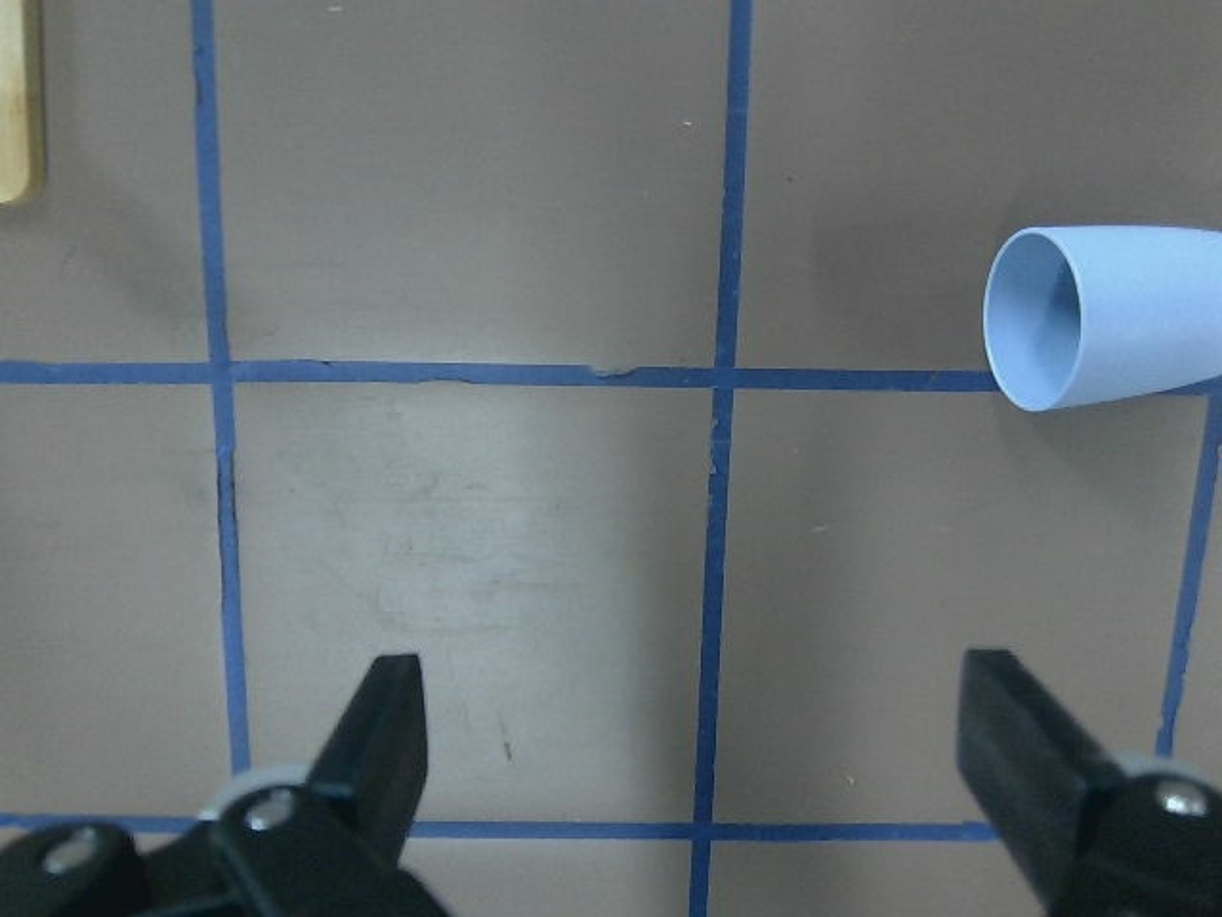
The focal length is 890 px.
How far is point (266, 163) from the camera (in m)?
0.405
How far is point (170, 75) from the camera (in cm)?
39.8
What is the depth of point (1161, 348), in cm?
35.5
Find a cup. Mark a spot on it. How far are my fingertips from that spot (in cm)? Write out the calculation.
Where the fingertips would meet: at (690, 672), depth ~ 15.9 cm
Cup: at (1100, 314), depth ~ 34.5 cm
Ahead = object depth - fingertip depth = 34.5 - 15.9 = 18.6 cm
Right of the fingertips ~ 17.2 cm
Down from the fingertips ~ -9.3 cm
Straight-line distance = sqrt(ahead**2 + right**2 + down**2) = sqrt(18.6**2 + 17.2**2 + (-9.3)**2) = 27.0 cm
